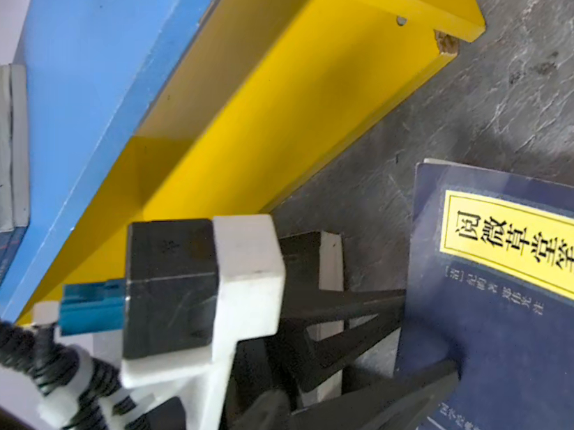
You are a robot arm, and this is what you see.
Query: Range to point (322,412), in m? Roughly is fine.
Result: 0.20
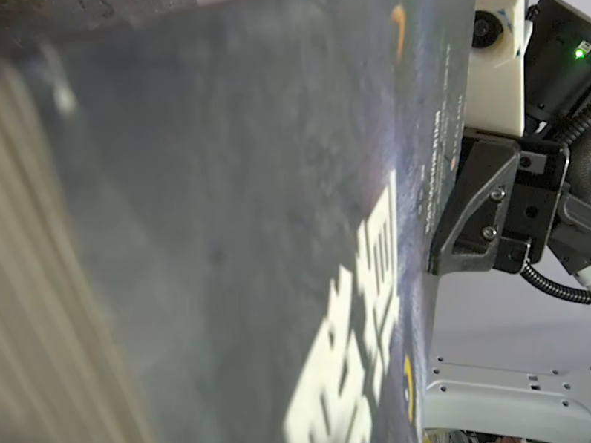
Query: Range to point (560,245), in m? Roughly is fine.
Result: 0.36
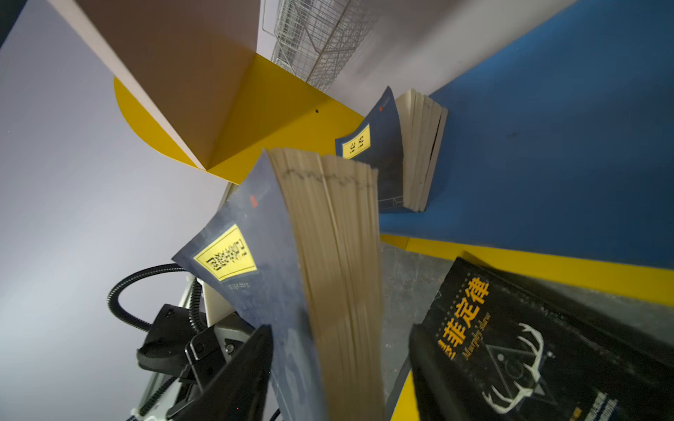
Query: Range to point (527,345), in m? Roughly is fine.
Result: 0.24
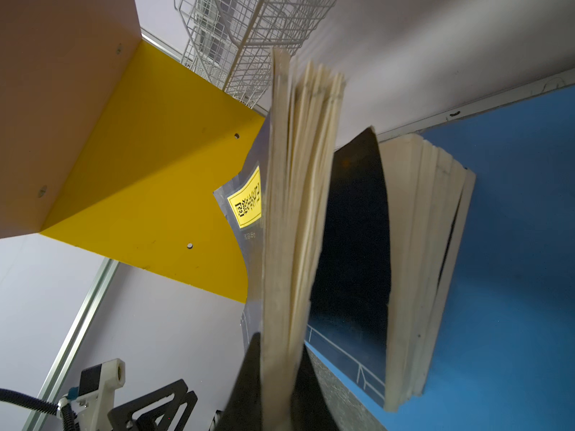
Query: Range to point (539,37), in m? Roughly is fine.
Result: 0.27
